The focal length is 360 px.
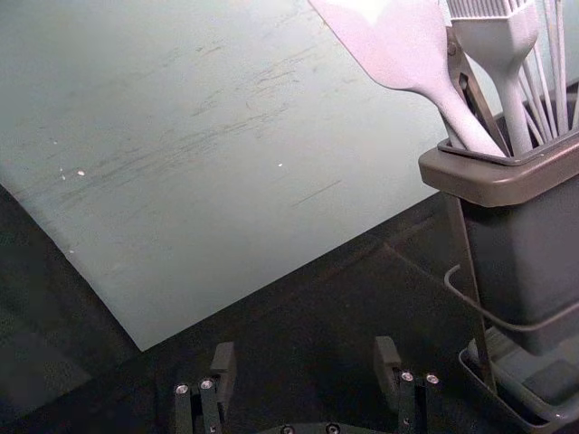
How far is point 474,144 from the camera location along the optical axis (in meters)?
0.17

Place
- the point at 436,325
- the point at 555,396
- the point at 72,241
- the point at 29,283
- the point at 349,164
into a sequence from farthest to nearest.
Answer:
the point at 349,164
the point at 72,241
the point at 29,283
the point at 436,325
the point at 555,396

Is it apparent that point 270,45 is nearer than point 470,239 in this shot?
No

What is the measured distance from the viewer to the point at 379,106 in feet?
2.41

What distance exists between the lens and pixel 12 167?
563mm

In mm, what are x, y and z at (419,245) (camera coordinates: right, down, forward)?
(143, 38, 396)

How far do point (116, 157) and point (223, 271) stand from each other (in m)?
0.30

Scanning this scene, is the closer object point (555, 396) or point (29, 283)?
point (555, 396)

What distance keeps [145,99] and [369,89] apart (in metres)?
0.42

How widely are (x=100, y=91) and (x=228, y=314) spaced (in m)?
0.42

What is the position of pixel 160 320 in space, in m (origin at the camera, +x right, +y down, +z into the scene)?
(-0.267, 0.223, 0.727)

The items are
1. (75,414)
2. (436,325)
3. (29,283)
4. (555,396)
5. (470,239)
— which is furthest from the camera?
(29,283)

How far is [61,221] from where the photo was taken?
60.9 centimetres

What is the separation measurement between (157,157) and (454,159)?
55.5 cm

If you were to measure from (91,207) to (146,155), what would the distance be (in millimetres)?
132

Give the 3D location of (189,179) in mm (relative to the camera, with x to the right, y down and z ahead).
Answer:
(-187, -59, 656)

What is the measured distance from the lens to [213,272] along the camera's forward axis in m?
0.73

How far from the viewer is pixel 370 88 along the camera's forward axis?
2.344ft

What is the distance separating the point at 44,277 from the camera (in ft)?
1.88

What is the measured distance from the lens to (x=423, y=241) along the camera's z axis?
15.74 inches

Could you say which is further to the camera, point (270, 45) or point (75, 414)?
point (270, 45)

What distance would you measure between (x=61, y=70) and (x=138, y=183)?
0.20m

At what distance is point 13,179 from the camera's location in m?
0.57
